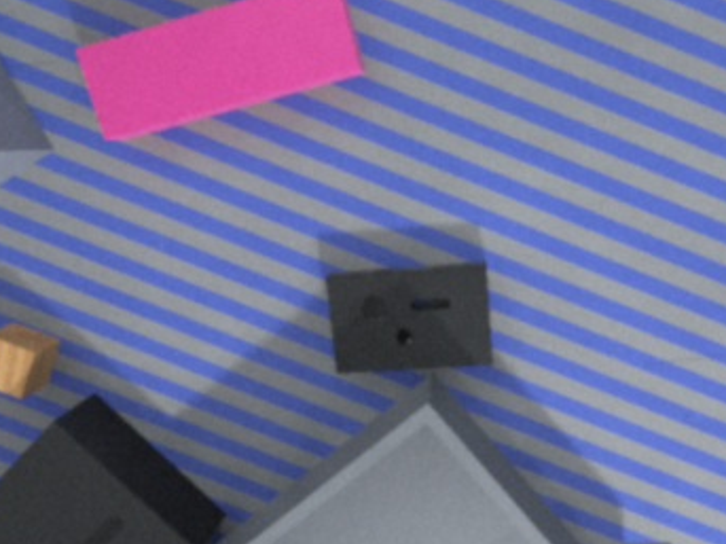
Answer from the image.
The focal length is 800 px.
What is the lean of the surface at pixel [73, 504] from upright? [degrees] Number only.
90
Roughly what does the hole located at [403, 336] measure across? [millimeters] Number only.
7
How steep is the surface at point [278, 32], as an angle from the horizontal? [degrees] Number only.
0
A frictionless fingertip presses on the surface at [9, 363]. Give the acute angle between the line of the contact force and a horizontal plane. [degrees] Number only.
90
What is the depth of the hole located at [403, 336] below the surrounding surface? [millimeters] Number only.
7
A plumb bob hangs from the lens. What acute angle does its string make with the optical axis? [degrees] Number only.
12
